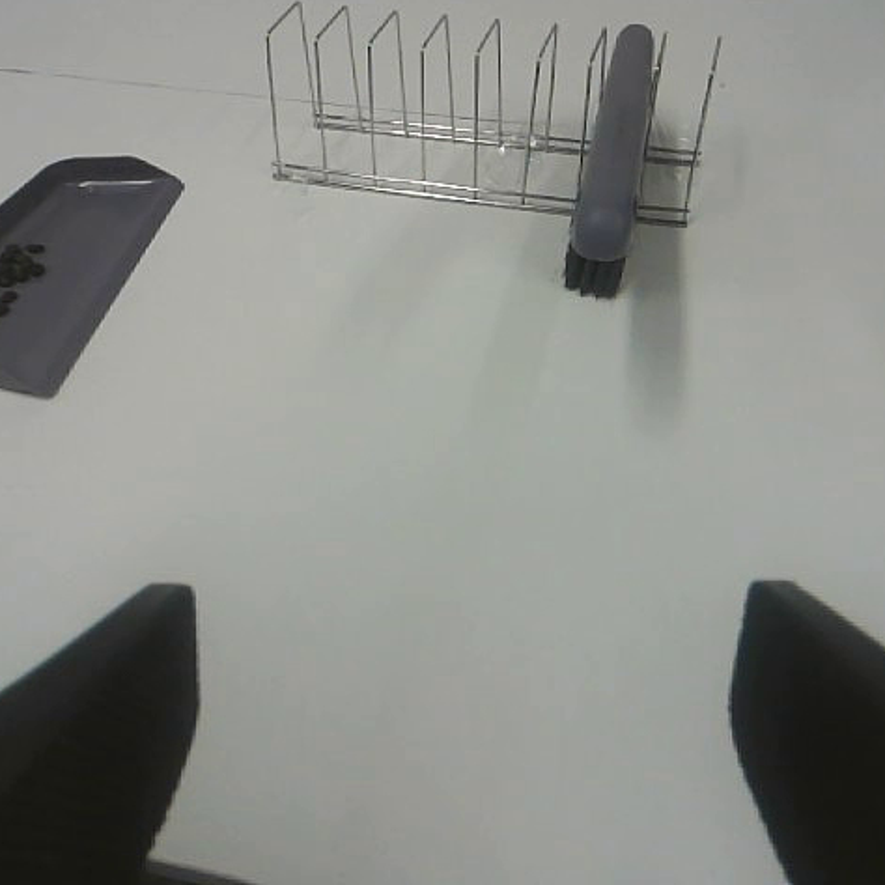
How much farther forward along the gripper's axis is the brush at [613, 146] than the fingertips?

41.4 cm

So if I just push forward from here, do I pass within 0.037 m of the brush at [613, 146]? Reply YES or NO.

NO

